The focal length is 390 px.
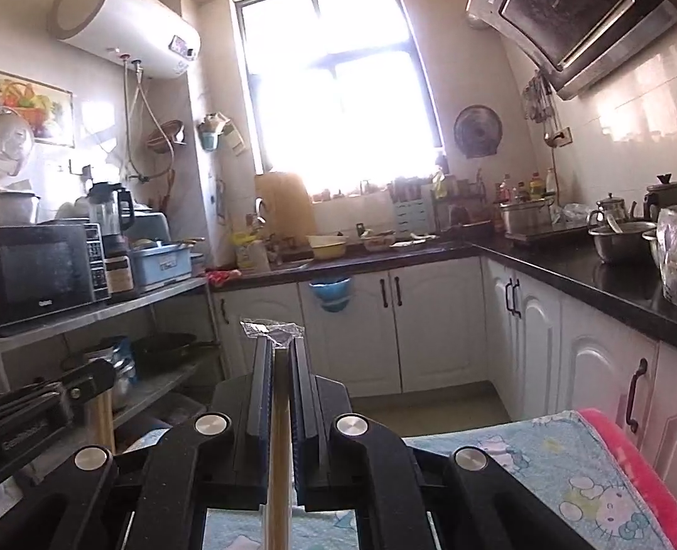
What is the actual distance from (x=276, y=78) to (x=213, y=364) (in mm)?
1821

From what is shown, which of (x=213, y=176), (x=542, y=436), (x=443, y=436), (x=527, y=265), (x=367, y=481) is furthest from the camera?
(x=213, y=176)

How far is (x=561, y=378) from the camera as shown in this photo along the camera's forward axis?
0.812 m

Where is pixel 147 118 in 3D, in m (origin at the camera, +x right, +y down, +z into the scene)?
(-1.019, -0.857, 1.790)

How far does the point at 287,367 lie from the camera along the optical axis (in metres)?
0.117

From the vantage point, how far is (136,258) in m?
1.341

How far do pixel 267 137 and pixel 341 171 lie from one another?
537 mm

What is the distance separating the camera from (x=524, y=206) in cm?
144.0

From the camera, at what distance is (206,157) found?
2.093 m

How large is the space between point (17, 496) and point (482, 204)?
2336 millimetres

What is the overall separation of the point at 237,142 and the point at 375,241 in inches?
41.46

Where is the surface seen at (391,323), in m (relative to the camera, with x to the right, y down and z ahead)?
(0.237, 0.212, 1.695)

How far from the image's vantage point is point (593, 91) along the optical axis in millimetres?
1173

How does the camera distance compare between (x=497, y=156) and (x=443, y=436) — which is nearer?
(x=443, y=436)

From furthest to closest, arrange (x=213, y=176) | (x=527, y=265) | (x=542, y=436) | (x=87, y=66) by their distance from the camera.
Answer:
(x=213, y=176)
(x=87, y=66)
(x=527, y=265)
(x=542, y=436)

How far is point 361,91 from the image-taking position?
7.244 ft

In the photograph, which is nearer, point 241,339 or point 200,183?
point 241,339

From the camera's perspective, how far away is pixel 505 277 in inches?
50.68

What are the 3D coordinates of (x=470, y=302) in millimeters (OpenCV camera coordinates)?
(587, 123, 1636)

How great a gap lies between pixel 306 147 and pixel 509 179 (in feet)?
4.024

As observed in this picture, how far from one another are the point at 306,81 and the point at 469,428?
215.9 cm

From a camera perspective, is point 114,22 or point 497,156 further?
point 497,156

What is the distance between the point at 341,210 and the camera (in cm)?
222.6
